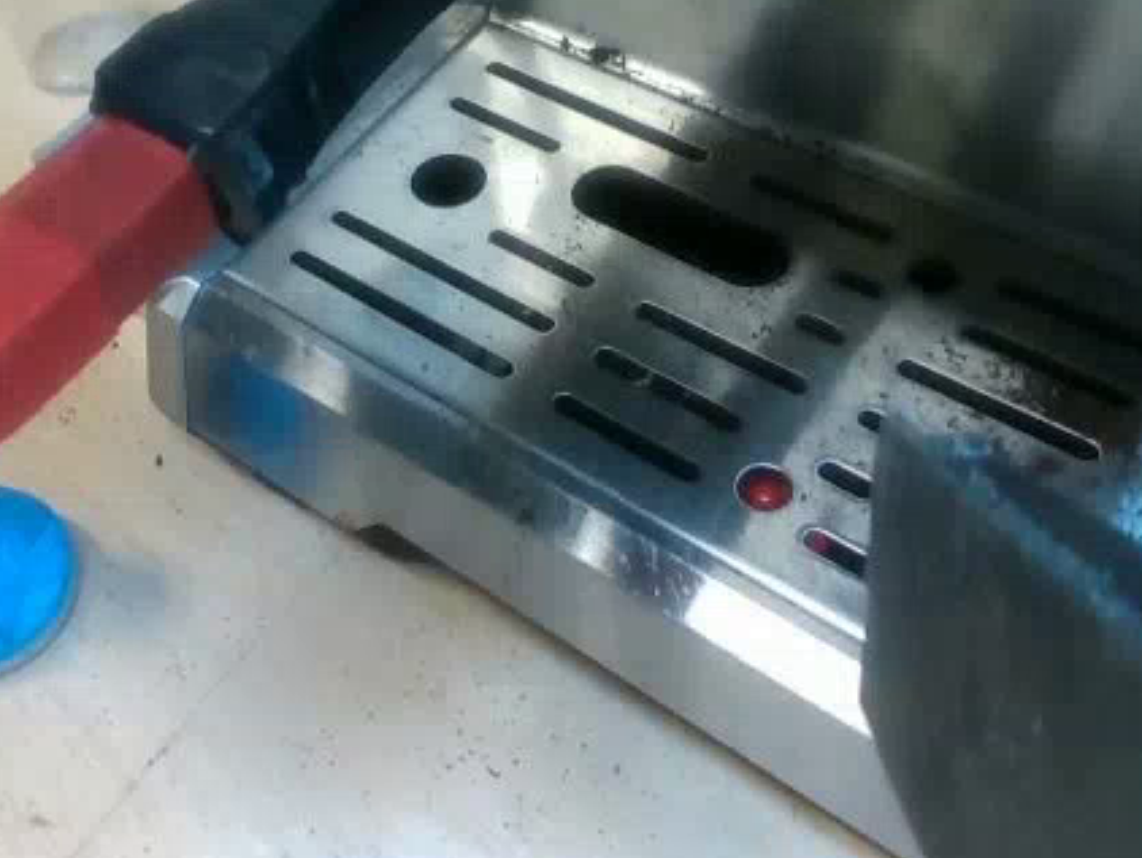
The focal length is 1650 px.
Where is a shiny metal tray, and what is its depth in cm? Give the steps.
Location: (583, 334)
Edge pixels: (539, 622), (817, 151)
Apparent size = √((817 − 539)² + (622 − 151)²) = 547 px
Actual size ≈ 13.2 cm
Depth = focal length × actual size ÷ apparent size = 1650 × 13.2 ÷ 547 = 39.8 cm
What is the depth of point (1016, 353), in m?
0.348
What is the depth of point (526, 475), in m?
0.350
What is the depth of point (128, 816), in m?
0.371
